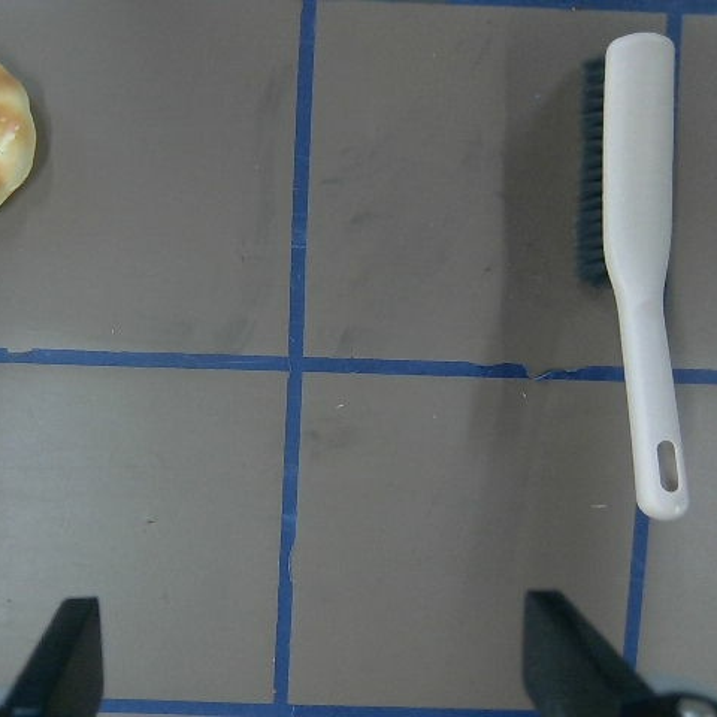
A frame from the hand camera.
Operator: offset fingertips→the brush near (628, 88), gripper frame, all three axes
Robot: right 0.199 m, then up 0.190 m, then forward 0.250 m
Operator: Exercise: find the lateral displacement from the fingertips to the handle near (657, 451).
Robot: right 0.210 m
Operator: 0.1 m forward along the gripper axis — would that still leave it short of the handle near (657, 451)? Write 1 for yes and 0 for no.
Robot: 1
